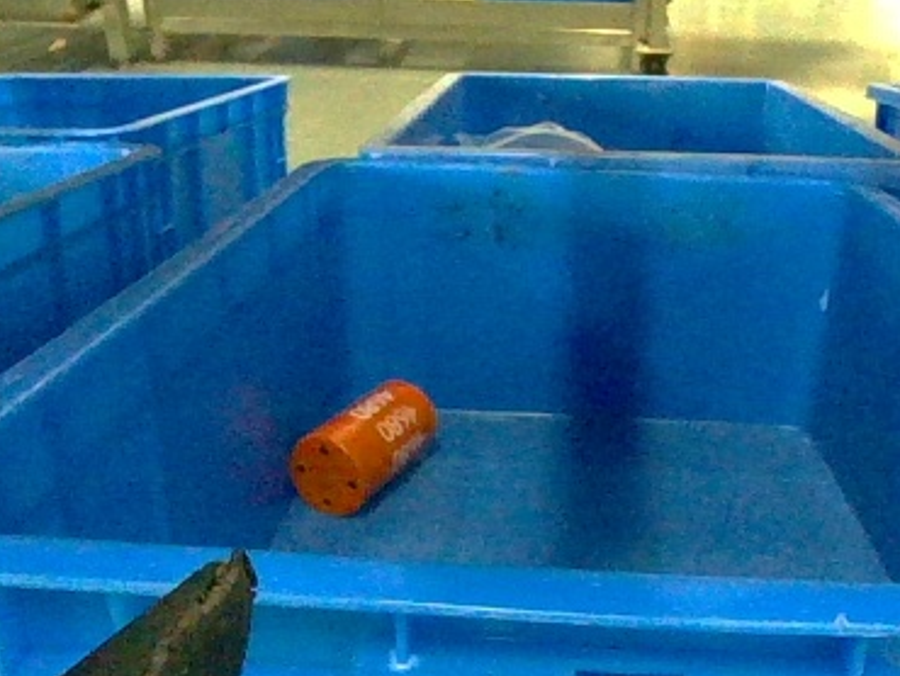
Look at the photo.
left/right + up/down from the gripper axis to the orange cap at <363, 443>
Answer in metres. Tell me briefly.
It's 0.100 metres left and 0.212 metres down.
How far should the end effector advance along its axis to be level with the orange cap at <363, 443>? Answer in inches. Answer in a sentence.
Measured along the approach axis, the fingertips are short of the orange cap at <363, 443> by 13.2 inches.
